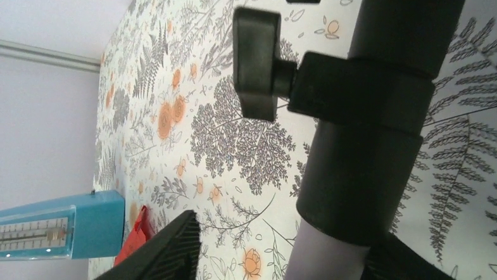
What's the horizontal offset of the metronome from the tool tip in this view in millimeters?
311 millimetres to the left
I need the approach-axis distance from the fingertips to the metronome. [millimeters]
roughly 223 millimetres
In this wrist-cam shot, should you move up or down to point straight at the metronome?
down
